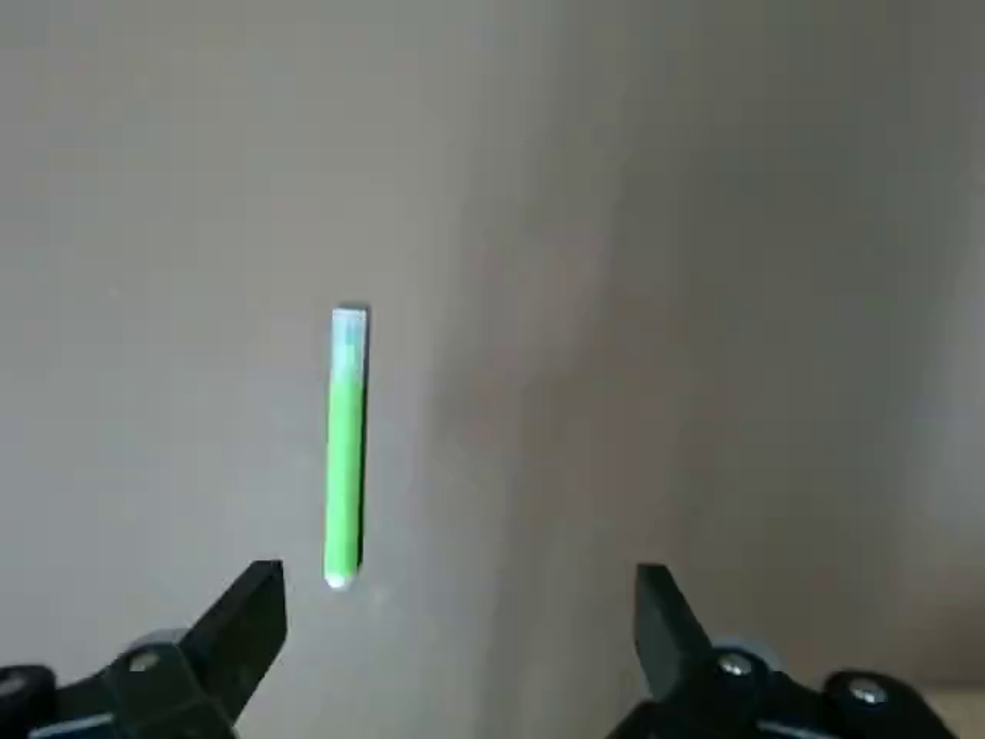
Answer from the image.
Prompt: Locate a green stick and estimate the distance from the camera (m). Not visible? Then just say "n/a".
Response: (347, 447), 0.282 m

